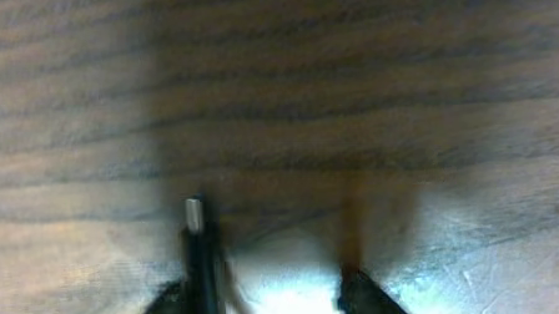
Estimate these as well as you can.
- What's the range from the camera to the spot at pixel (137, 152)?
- Approx. 8.9cm.
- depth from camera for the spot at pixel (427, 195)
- Approx. 8.6cm.
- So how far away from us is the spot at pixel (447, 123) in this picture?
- Approx. 8.1cm.
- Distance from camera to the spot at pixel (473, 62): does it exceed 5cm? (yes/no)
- Yes.
